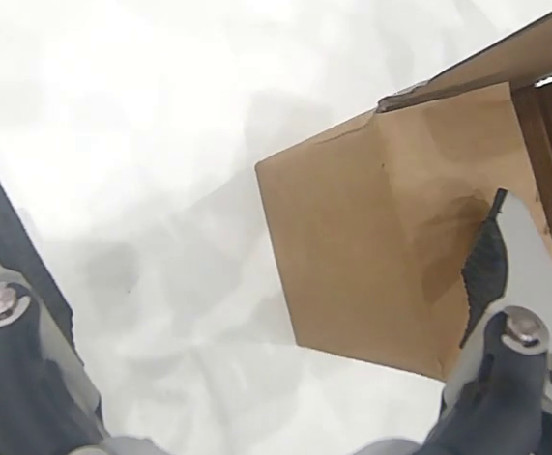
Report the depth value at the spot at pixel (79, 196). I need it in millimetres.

164 mm

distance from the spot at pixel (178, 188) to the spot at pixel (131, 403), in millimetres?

79 mm

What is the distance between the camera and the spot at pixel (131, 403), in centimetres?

16.7 cm

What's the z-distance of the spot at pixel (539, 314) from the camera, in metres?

0.091 m

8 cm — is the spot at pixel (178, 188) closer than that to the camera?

No

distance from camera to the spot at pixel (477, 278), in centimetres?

10.8 cm

